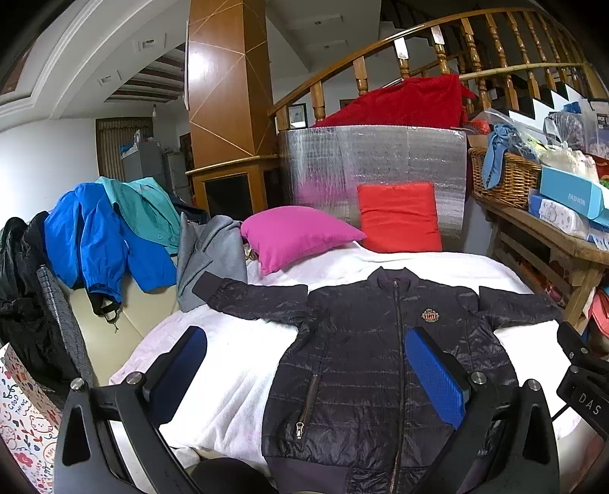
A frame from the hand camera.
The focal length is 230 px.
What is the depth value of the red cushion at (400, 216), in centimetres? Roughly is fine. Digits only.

105

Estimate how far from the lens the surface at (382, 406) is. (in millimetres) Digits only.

334

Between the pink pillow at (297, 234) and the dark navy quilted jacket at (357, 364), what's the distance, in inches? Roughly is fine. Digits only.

19

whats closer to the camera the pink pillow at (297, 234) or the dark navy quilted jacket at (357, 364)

dark navy quilted jacket

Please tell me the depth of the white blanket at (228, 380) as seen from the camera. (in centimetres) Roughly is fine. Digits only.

44

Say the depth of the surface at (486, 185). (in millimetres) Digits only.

669

